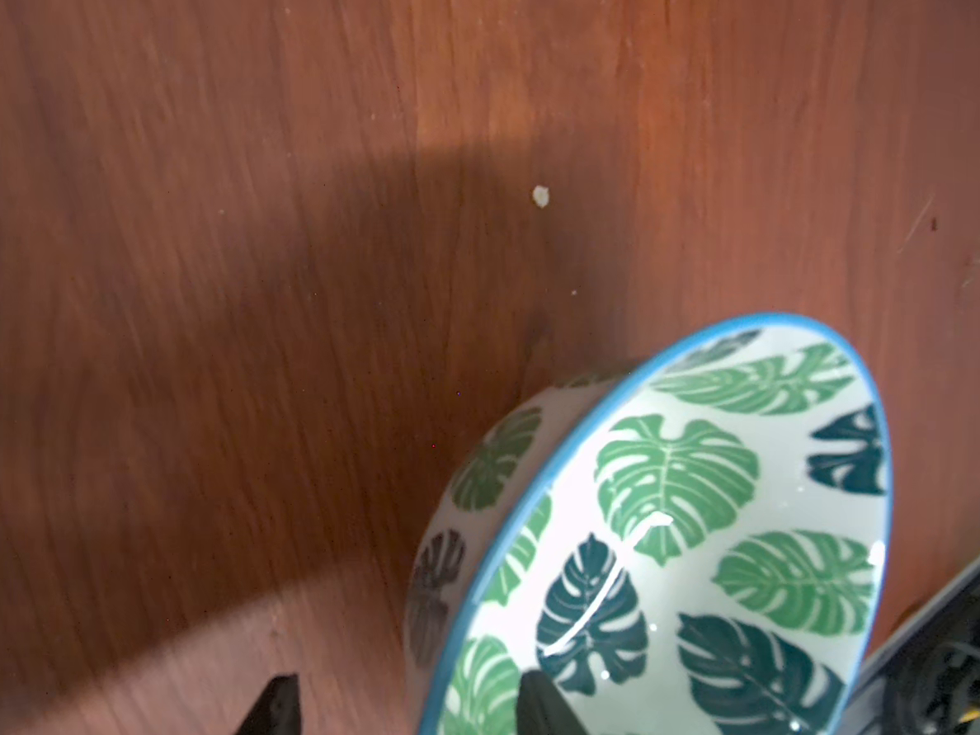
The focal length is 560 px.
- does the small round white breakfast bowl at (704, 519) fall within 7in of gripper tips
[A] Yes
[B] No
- [A] Yes
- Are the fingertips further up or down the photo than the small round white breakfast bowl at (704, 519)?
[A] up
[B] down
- [B] down
